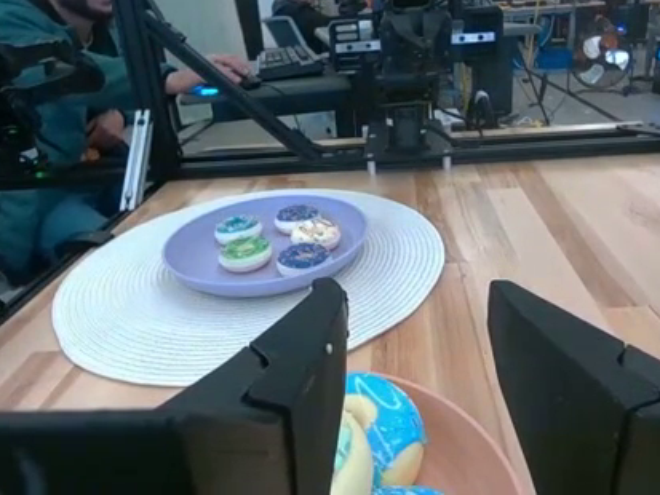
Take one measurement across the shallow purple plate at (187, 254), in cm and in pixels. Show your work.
True size ≈ 18.4 cm
Edges: (165, 261), (364, 232)
Size in pixels = √((364 − 165)² + (261 − 232)²) = 201 px
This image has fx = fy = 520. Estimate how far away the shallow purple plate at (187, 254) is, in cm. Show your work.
Depth = focal length × true size / size in pixels = 520 × 18.4 / 201 = 47.6 cm
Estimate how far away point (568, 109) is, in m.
3.303
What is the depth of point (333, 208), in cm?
56.5
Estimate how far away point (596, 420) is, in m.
0.066
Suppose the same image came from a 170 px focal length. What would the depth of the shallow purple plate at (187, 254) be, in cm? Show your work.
Depth = focal length × true size / size in pixels = 170 × 18.4 / 201 = 15.6 cm
